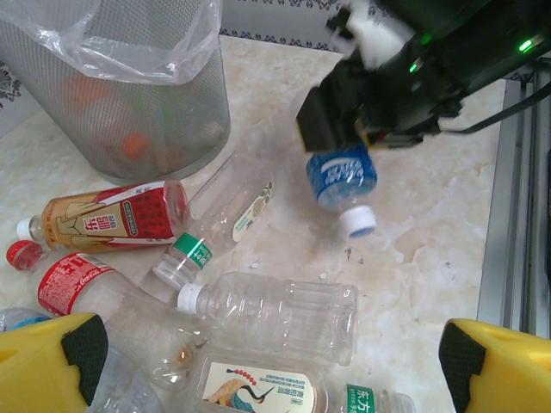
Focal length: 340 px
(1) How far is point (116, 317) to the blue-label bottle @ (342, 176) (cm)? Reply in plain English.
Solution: It comes to 24.0 cm.
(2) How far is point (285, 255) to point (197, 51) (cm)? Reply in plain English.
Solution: It comes to 22.4 cm.
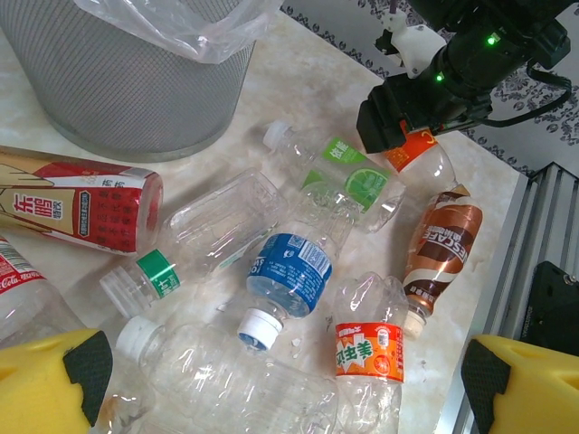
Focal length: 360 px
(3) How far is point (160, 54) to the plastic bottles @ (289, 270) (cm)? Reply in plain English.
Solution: It comes to 18.5 cm.
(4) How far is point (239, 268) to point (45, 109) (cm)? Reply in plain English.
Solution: It comes to 24.7 cm.
